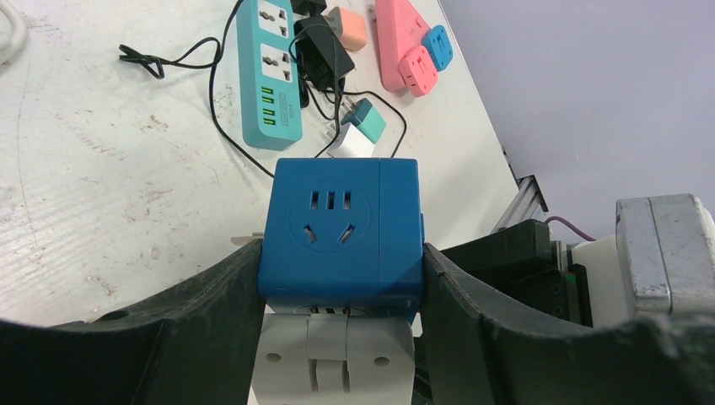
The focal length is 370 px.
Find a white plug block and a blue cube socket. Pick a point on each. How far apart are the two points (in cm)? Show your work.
White plug block: at (353, 145), depth ≈ 41.5 cm
Blue cube socket: at (343, 238), depth ≈ 13.3 cm
Difference in the image plane ≈ 8.1 cm
Depth difference = 41.5 − 13.3 = 28.2 cm
Straight-line distance = √(difference in the image plane² + depth difference²) = √(8.1² + 28.2²) = 29.3 cm
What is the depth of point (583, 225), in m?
0.790
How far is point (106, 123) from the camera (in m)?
0.276
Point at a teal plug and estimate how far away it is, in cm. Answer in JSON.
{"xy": [366, 118], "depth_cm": 43.8}
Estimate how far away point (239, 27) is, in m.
0.364
